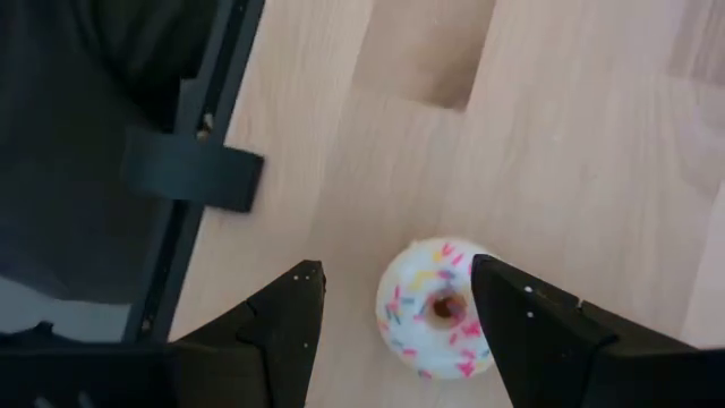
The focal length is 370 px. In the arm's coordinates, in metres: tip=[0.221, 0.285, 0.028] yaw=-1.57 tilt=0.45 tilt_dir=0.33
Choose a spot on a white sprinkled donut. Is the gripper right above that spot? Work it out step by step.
White sprinkled donut: at (436, 306)
Where the gripper would land: (403, 263)
Gap right in the image ≈ 0.011 m
Gap up in the image ≈ -0.015 m
Image right, in the arm's axes = (cos(yaw), sin(yaw)) = (cos(-1.57), sin(-1.57)) = (0.001, -1.000)
Image up, in the arm's axes = (-sin(yaw), cos(yaw)) = (1.000, 0.001)
Move = gap right × image right + gap up × image up = 0.011 × (0.001, -1.000) + (-0.015) × (1.000, 0.001) = (-0.015, -0.011) m
Goal = tip + move = (0.221, 0.285) + (-0.015, -0.011) = (0.206, 0.274) m
Distance to move = √((-0.015)² + (-0.011)²) = 0.019 m
Lined up (within 0.02 m)? 0.019 < 0.02, so yes
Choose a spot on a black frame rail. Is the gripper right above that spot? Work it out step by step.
Black frame rail: at (199, 170)
Where the gripper would land: (403, 263)
Gap right in the image ≈ -0.080 m
Gap up in the image ≈ 0.034 m
Image right, in the arm's axes = (cos(yaw), sin(yaw)) = (cos(-1.57), sin(-1.57)) = (0.001, -1.000)
Image up, in the arm's axes = (-sin(yaw), cos(yaw)) = (1.000, 0.001)
Move = gap right × image right + gap up × image up = -0.080 × (0.001, -1.000) + 0.034 × (1.000, 0.001) = (0.034, 0.080) m
Goal = tip + move = (0.221, 0.285) + (0.034, 0.080) = (0.255, 0.365) m
Distance to move = √(0.034² + 0.080²) = 0.087 m
Lined up (within 0.02 m)? 0.087 ≥ 0.02, so no
